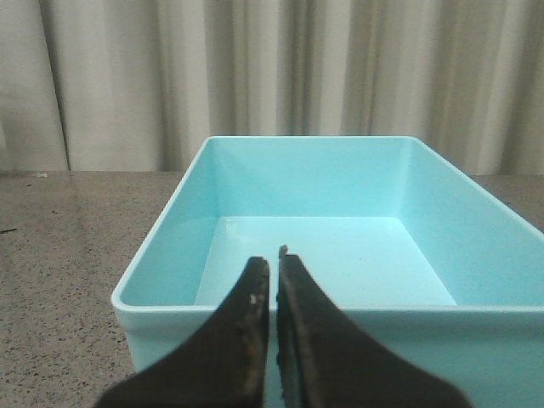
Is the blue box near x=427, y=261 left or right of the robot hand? Right, judging by the image.
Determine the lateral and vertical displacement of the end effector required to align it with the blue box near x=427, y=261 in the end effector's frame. You'd move 155 mm to the right and 139 mm down.
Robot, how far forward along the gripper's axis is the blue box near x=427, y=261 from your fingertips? About 259 mm along the axis.
